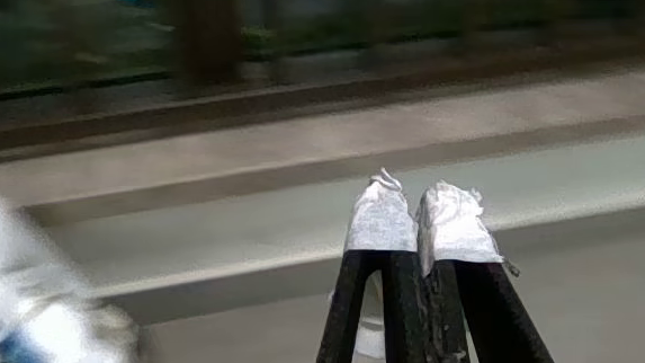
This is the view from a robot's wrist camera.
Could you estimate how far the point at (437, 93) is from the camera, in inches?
39.3

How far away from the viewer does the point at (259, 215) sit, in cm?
102.7

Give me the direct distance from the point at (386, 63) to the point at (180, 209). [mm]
340

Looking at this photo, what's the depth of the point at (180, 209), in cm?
99.6

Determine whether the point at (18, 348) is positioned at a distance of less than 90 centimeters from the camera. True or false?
True

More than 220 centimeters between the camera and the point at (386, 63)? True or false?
False

